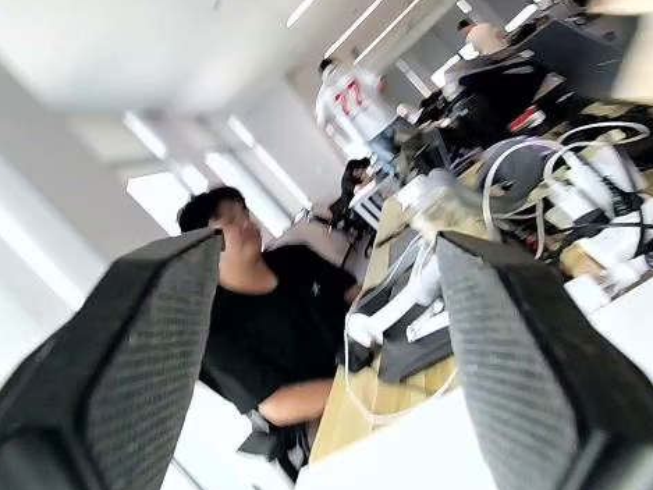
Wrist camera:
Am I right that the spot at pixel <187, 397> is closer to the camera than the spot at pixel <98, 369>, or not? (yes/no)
No
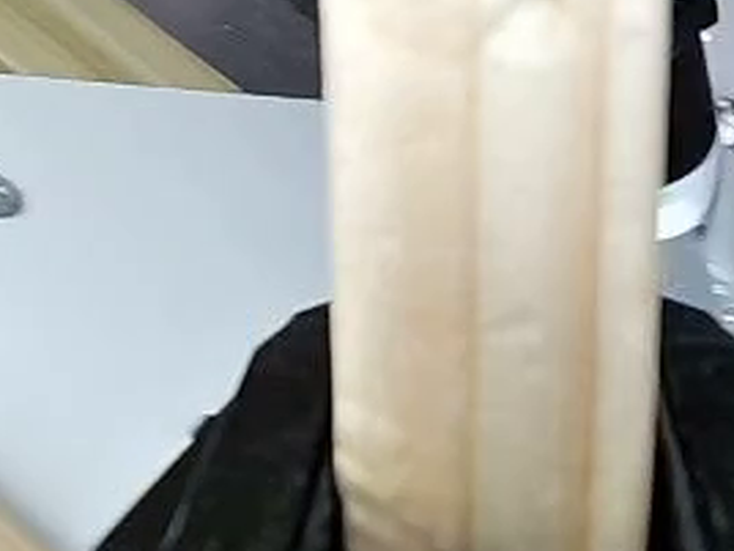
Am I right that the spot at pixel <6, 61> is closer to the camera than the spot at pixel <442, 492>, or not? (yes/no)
No
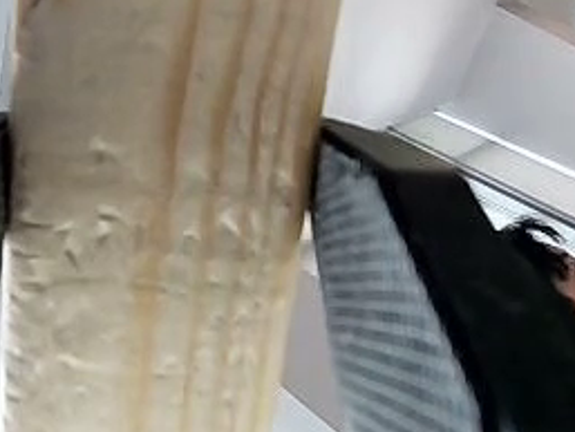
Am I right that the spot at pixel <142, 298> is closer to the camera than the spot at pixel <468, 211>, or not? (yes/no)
No
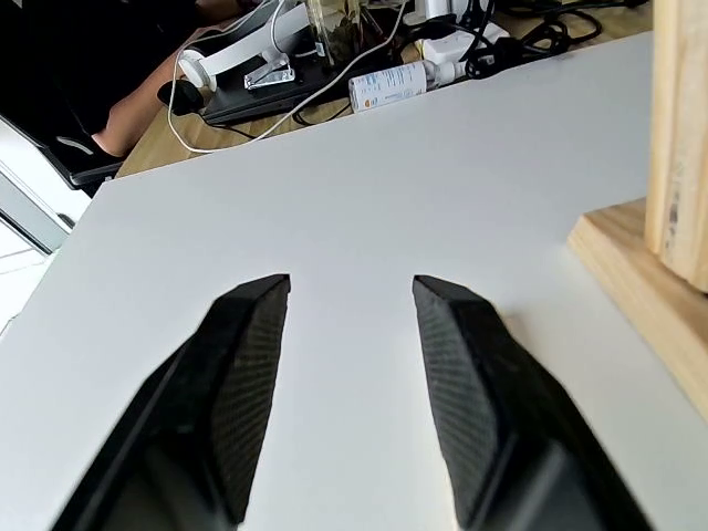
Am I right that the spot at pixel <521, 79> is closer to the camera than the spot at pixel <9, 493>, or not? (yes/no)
No
